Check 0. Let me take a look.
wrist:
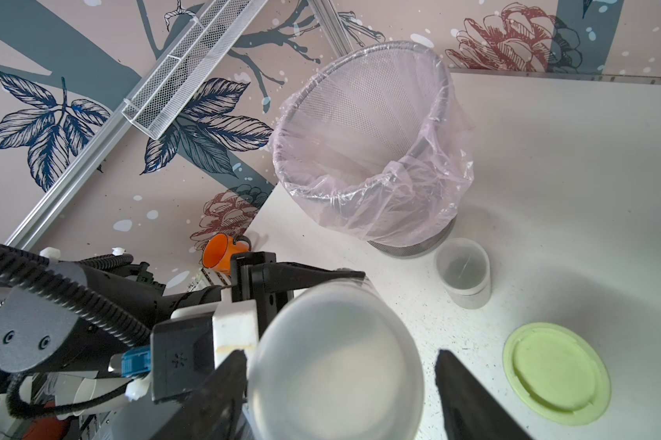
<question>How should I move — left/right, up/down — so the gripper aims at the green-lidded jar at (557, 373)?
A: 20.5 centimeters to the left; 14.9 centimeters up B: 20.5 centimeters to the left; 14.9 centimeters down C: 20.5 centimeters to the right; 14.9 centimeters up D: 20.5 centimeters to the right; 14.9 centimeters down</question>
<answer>D</answer>
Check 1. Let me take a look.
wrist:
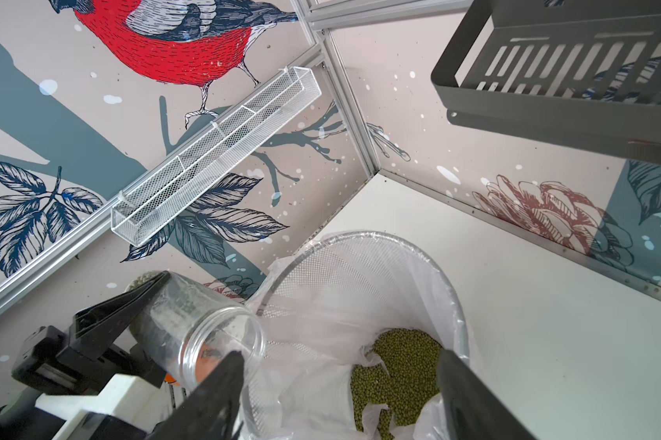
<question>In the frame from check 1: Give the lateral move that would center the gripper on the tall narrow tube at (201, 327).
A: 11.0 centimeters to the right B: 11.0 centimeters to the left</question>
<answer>B</answer>
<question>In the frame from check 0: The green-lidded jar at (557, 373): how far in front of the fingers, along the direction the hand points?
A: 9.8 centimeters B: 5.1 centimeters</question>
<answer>A</answer>
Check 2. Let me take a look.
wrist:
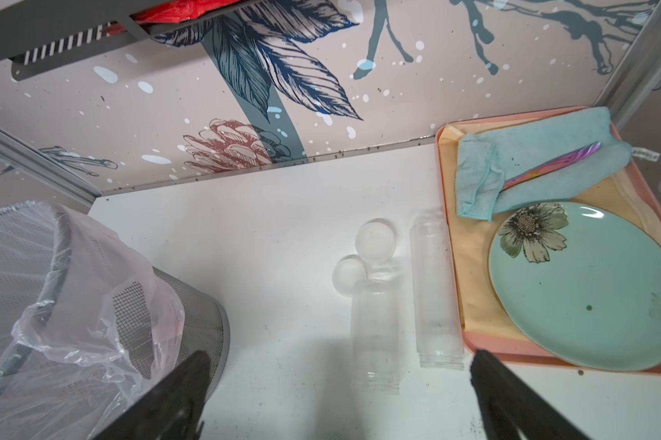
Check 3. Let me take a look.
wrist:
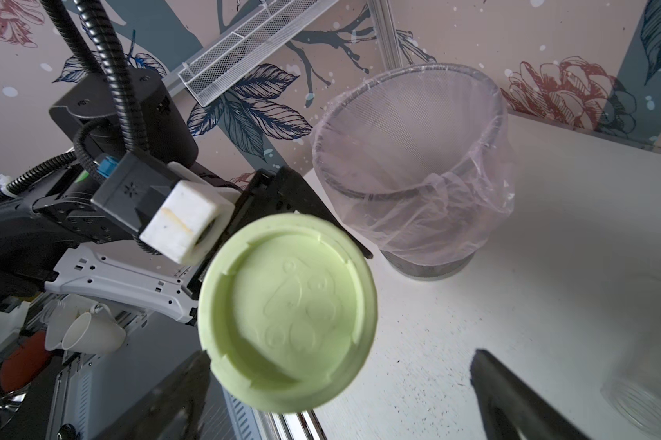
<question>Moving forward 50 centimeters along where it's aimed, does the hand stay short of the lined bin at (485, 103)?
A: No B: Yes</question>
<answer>A</answer>
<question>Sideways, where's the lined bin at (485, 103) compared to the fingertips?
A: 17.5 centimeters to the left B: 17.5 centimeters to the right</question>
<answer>B</answer>
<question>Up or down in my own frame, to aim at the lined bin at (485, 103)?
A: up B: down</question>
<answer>A</answer>
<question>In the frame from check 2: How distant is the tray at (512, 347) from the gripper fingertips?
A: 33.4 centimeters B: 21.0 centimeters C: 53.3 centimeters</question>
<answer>A</answer>
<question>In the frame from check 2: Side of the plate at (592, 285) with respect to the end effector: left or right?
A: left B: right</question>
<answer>B</answer>
